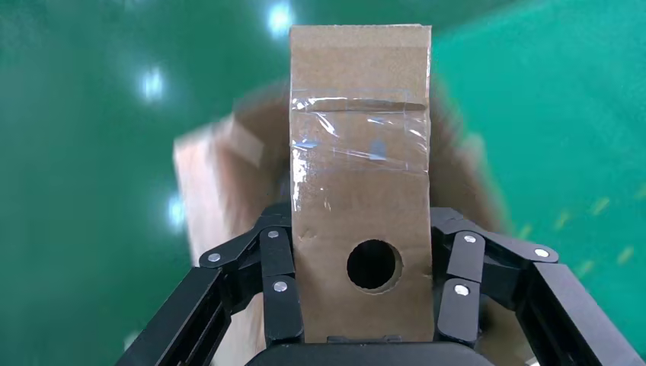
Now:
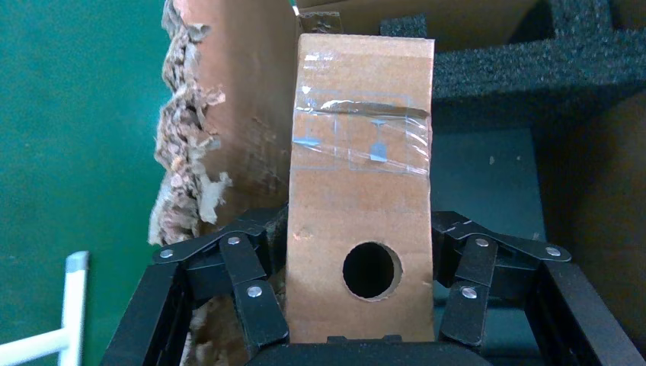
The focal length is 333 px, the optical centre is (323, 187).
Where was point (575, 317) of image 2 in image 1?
on the gripper
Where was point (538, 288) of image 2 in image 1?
on the gripper
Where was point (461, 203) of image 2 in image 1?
hidden
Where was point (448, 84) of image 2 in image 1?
hidden
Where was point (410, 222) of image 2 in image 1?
moved
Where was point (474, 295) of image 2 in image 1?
on the gripper
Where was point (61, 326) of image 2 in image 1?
out of view
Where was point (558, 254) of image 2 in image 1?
on the gripper
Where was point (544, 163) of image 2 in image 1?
hidden
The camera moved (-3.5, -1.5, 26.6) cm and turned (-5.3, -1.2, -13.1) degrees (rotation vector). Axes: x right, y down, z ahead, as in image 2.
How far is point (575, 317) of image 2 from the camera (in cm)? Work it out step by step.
In image 1: it moves with the camera, so can't triangulate
Depth ≈ 8.3 cm
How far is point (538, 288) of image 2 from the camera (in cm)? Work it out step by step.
In image 1: it moves with the camera, so can't triangulate
Depth ≈ 10.5 cm
